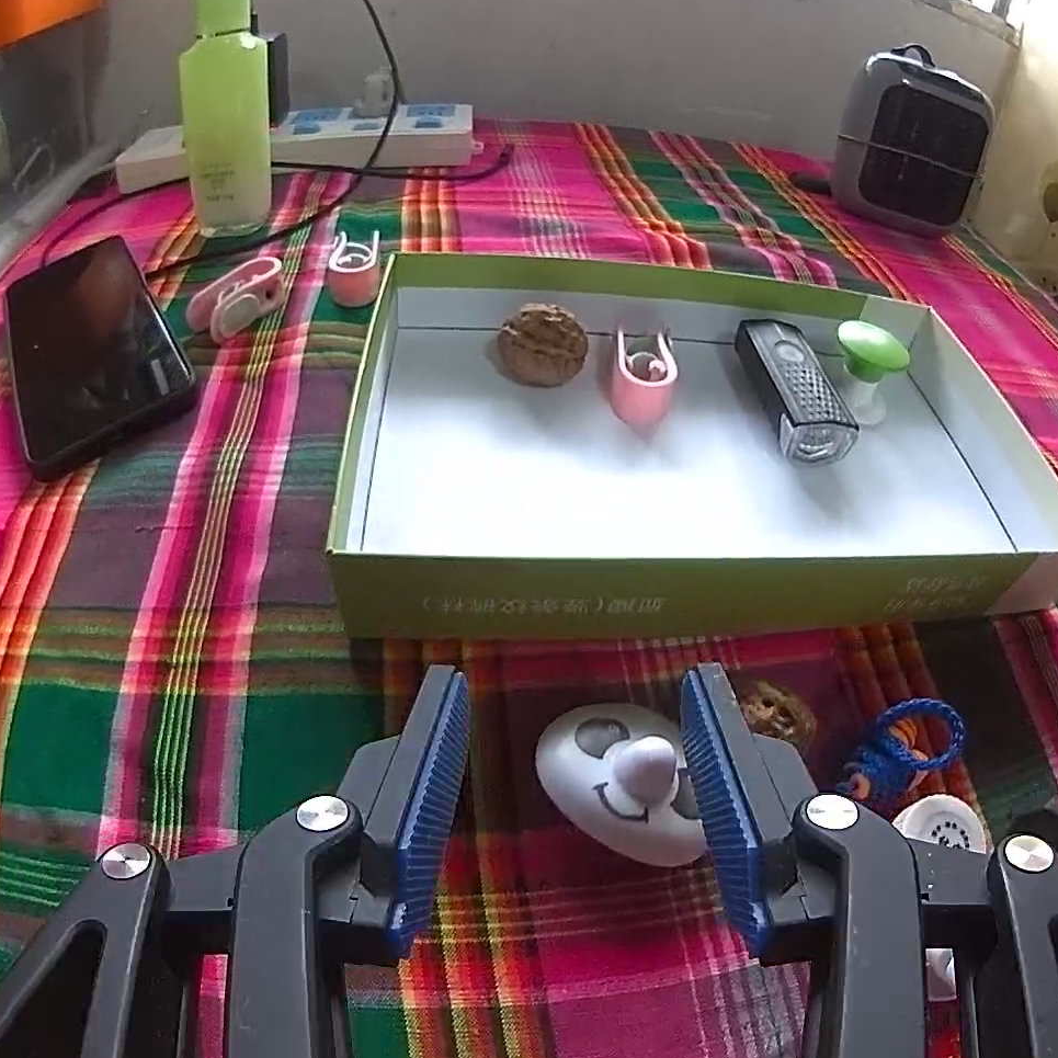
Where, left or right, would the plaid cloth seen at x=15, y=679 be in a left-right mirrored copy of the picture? right
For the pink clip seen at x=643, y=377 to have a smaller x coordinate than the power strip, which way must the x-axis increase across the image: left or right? left
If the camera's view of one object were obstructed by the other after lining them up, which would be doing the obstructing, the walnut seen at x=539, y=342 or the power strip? the walnut
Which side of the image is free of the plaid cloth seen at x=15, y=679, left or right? right
